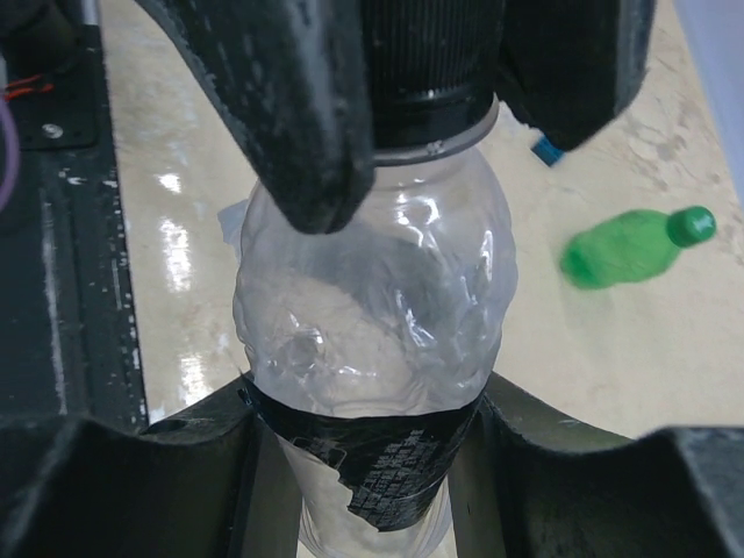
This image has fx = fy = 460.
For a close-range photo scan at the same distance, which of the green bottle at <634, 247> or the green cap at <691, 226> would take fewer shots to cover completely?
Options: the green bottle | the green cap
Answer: the green cap
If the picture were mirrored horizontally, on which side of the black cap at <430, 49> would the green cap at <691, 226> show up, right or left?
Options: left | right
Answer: left
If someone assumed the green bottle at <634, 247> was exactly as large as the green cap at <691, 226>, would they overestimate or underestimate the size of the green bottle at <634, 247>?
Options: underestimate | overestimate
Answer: underestimate
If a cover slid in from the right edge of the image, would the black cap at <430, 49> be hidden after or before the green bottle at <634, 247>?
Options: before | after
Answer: after
